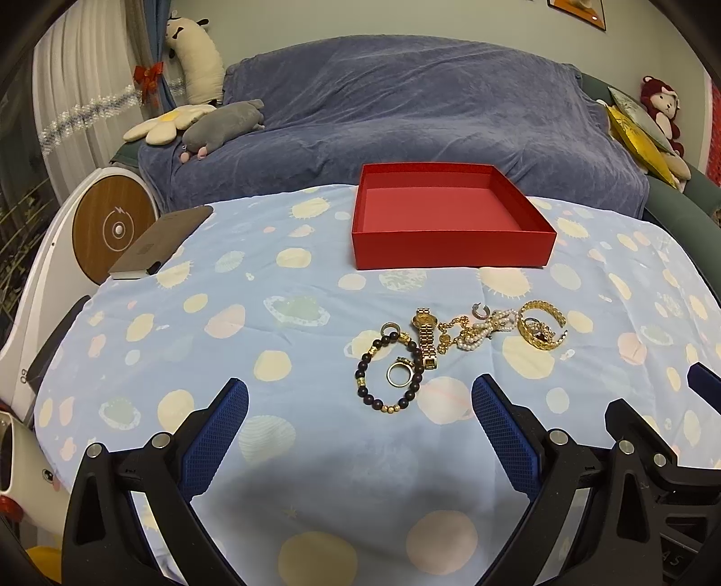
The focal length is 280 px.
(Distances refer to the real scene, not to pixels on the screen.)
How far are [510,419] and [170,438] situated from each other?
0.360ft

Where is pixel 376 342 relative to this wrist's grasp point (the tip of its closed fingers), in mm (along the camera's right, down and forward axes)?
(12, -2, 106)

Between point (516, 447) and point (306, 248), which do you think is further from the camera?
point (306, 248)

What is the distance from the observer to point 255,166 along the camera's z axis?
2.838 feet

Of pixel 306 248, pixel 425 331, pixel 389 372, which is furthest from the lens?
pixel 306 248

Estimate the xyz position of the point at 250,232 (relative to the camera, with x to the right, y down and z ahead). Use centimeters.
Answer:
(-17.5, -11.1, 40.5)

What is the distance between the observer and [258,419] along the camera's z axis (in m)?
0.196

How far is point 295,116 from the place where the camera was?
1093 mm

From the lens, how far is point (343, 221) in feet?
1.302

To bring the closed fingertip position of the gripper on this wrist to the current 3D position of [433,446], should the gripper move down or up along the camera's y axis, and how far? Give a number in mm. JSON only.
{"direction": "down", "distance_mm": 66}

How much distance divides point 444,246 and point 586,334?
0.185 metres

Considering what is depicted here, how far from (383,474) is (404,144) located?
2.944ft

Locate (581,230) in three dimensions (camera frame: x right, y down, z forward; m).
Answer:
(0.377, -0.126, 0.359)

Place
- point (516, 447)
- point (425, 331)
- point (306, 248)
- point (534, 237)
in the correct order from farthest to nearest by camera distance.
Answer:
point (306, 248), point (534, 237), point (425, 331), point (516, 447)

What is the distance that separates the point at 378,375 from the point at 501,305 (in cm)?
14.6

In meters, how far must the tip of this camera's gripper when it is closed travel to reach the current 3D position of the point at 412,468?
0.091

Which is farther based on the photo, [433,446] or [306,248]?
[306,248]

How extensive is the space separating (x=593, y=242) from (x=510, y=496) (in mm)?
411

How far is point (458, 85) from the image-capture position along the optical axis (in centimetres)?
92.4

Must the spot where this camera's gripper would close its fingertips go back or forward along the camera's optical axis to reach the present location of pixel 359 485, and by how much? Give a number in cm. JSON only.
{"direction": "forward", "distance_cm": 2.8}

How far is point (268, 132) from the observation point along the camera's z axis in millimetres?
994

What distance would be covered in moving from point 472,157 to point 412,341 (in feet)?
2.625

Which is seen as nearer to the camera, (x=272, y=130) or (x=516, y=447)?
(x=516, y=447)

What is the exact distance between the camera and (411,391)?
20.4 cm

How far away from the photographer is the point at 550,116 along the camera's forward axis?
2.835 feet

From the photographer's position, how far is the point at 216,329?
0.872ft

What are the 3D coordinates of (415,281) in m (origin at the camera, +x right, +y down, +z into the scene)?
(0.057, -0.023, 0.296)
